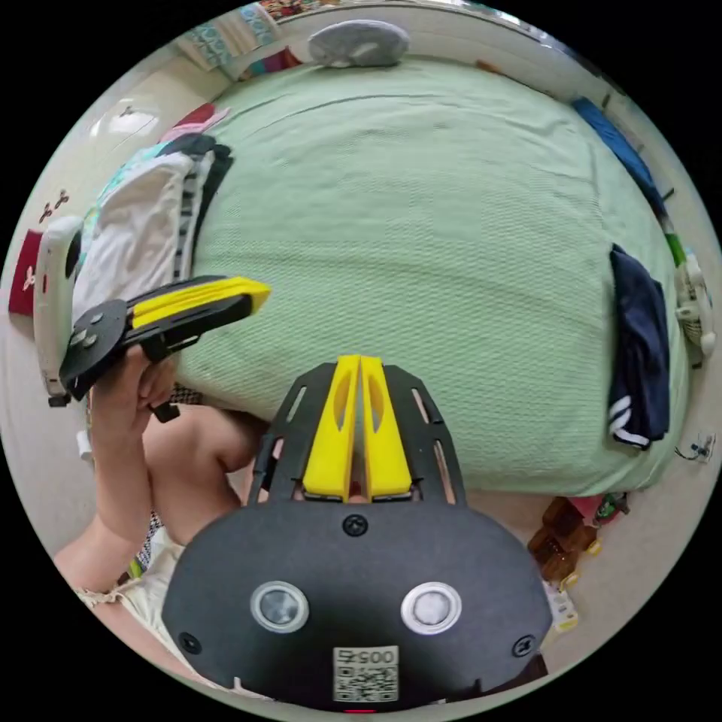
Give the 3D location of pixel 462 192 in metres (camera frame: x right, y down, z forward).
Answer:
(0.117, -0.204, 0.181)

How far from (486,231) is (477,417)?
0.656 feet

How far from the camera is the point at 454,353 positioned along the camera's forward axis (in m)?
0.194

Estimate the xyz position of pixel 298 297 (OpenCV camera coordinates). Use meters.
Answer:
(-0.073, -0.078, 0.224)

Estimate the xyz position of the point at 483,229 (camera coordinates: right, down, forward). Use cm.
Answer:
(13.1, -15.0, 18.0)

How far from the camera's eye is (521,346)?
0.590ft

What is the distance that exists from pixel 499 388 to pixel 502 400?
0.51 inches

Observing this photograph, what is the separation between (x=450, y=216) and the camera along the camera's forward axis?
18.6 centimetres

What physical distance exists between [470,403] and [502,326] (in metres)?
0.084

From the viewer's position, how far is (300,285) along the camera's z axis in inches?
8.82

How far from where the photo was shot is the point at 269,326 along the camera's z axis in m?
0.230

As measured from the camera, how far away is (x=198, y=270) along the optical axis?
0.850ft

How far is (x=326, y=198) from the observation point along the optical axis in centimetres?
21.3

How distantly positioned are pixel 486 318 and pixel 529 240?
0.392ft

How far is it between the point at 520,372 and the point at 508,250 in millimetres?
131

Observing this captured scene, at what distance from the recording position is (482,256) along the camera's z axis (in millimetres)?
182

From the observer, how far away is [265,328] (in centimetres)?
23.1

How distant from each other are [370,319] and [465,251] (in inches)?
4.91
